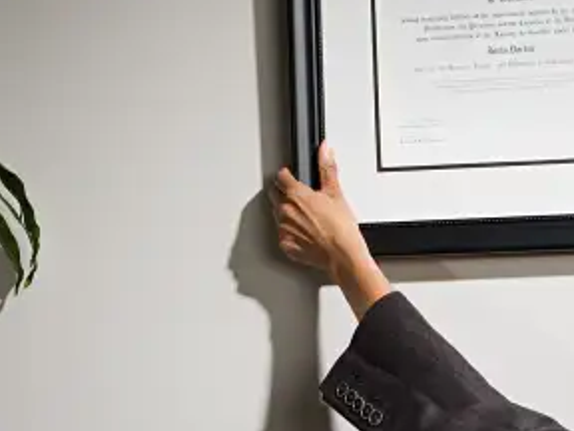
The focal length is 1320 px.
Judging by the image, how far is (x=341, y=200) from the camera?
139 cm

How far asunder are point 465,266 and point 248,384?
0.27m

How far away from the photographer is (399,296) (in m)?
1.29

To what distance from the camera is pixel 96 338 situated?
1.47 meters

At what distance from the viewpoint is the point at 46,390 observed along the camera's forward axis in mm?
1473

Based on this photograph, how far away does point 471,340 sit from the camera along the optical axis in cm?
141

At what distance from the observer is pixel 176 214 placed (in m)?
1.45

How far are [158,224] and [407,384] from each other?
36cm

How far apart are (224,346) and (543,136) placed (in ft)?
1.34

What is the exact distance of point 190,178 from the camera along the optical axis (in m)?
1.45

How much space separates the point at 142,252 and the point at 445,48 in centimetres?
40

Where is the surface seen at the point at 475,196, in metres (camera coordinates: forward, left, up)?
(1.40, -0.20, 0.02)

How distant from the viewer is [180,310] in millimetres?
1451

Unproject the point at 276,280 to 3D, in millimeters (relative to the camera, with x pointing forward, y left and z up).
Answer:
(1438, 12, -70)

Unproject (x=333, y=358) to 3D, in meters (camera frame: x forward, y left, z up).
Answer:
(1.43, -0.05, -0.15)

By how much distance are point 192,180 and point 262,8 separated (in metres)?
0.20

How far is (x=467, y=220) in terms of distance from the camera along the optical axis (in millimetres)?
1392

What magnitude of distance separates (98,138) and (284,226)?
0.24 meters
